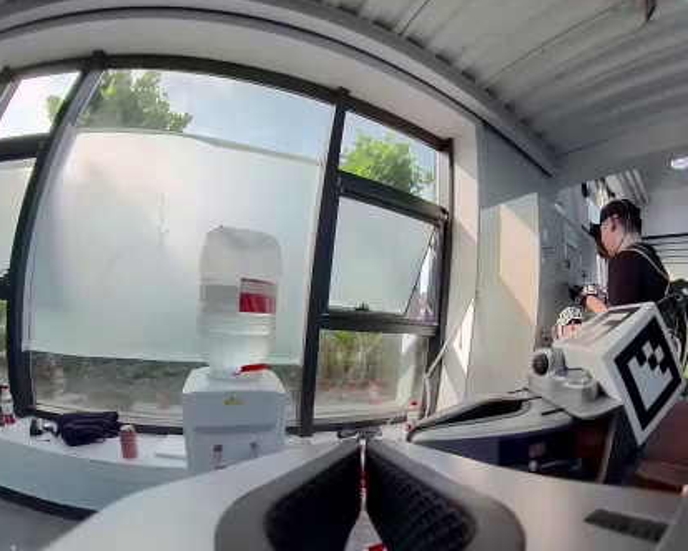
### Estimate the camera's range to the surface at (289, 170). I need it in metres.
1.470

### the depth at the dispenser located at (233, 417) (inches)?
24.4

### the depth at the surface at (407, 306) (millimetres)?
1696

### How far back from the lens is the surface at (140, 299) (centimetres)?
110.7

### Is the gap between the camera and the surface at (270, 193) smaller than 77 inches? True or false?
true

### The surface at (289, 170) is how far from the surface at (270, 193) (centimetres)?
19.5

